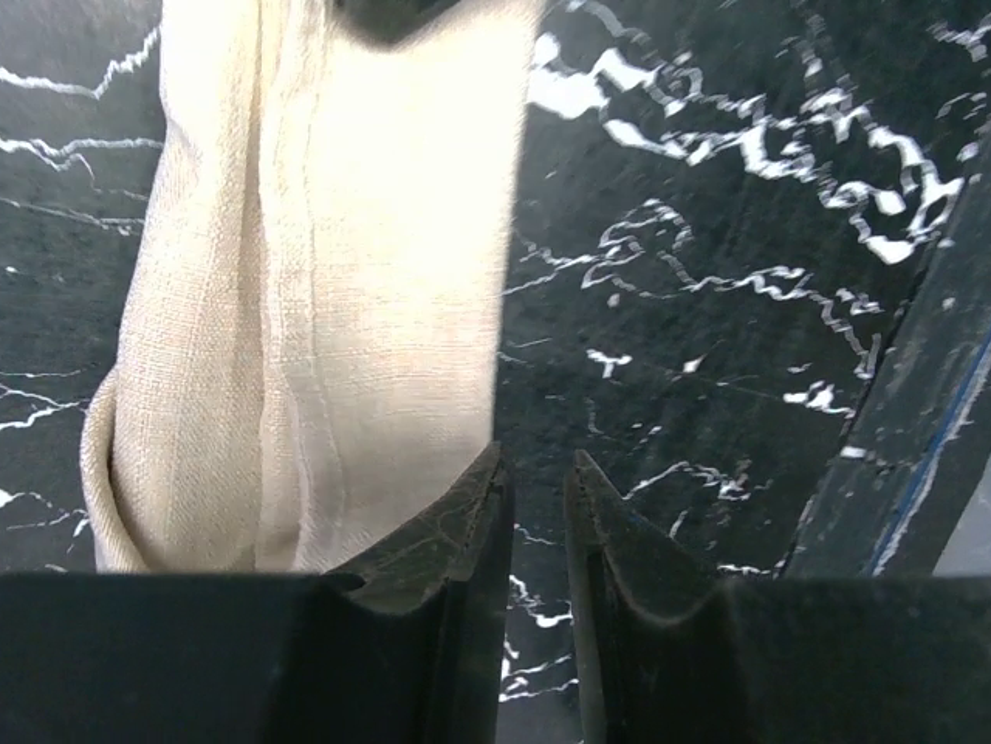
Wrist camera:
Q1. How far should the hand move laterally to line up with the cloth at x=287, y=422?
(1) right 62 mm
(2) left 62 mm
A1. (2) left 62 mm

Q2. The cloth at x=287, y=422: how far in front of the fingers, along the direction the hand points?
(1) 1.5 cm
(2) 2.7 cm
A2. (1) 1.5 cm

